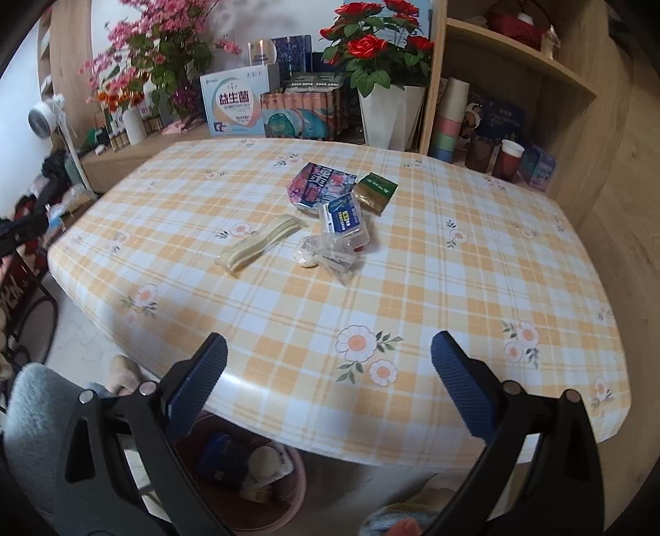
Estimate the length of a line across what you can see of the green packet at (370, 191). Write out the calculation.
Physical span ≈ 6.1 cm
Edge pixels: (355, 184), (389, 201)
Span in pixels = √((389 − 355)² + (201 − 184)²) = 38 px
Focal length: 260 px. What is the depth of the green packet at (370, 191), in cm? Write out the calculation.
Depth = focal length × physical span / span in pixels = 260 × 6.1 / 38 = 41.7 cm
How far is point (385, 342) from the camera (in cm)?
23.7
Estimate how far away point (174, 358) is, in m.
0.216
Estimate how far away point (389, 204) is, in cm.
39.3
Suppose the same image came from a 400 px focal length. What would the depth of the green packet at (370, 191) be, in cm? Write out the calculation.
Depth = focal length × physical span / span in pixels = 400 × 6.1 / 38 = 64.2 cm
